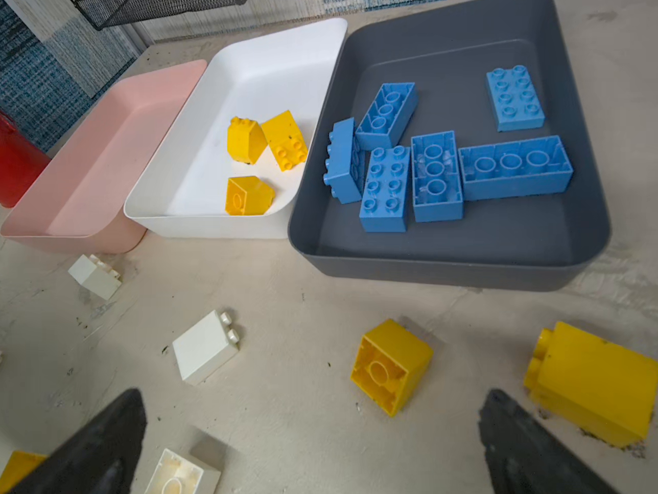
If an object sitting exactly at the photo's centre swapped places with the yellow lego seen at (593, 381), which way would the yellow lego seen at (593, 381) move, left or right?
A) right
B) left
B
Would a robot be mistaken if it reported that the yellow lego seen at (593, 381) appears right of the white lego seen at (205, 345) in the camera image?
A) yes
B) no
B
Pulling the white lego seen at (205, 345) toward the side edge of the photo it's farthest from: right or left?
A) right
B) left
A
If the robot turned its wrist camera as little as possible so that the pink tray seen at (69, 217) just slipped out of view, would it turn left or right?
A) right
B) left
A
